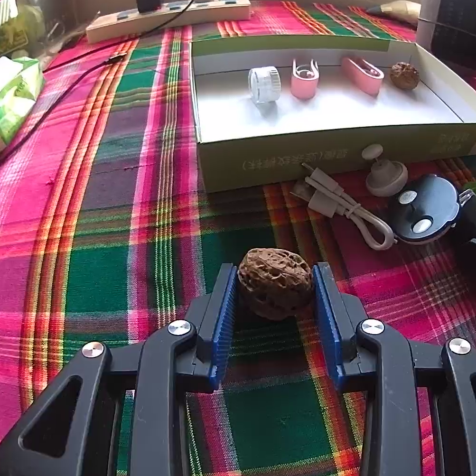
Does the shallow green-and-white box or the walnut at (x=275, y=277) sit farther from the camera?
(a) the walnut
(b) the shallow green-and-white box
b
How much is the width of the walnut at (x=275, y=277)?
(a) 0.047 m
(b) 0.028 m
b
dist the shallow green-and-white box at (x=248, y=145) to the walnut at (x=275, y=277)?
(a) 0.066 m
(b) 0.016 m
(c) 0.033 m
a
